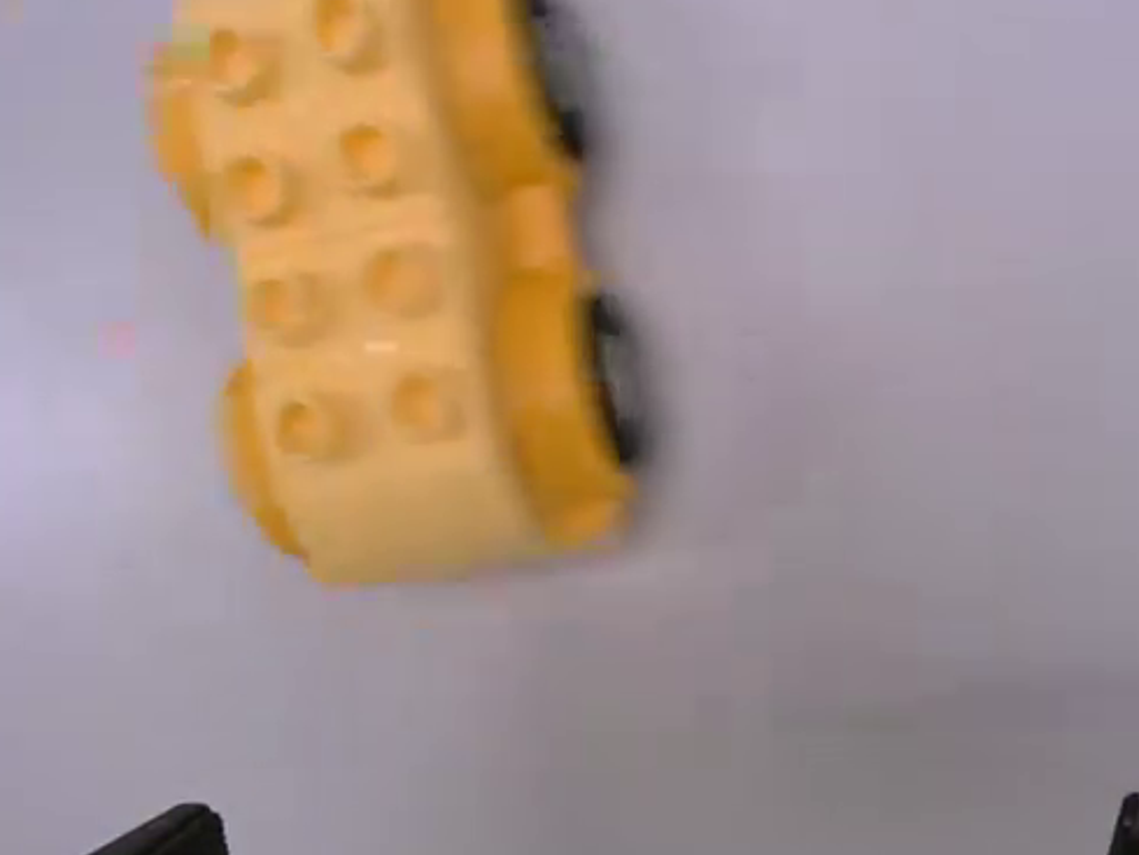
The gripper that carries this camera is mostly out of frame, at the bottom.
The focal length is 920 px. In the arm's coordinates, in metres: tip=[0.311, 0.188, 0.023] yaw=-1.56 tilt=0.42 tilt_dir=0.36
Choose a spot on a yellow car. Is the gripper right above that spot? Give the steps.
Yellow car: at (380, 299)
Spot straight below the gripper: (721, 702)
Gap right in the image ≈ -0.039 m
Gap up in the image ≈ 0.062 m
Image right, in the arm's axes = (cos(yaw), sin(yaw)) = (cos(-1.56), sin(-1.56)) = (0.011, -1.000)
Image up, in the arm's axes = (-sin(yaw), cos(yaw)) = (1.000, 0.011)
Move = gap right × image right + gap up × image up = -0.039 × (0.011, -1.000) + 0.062 × (1.000, 0.011) = (0.062, 0.040) m
New position = tip + move = (0.311, 0.188) + (0.062, 0.040) = (0.373, 0.228) m
Length of the move = √(0.062² + 0.040²) = 0.074 m
Lined up (within 0.02 m)? 0.074 ≥ 0.02, so no
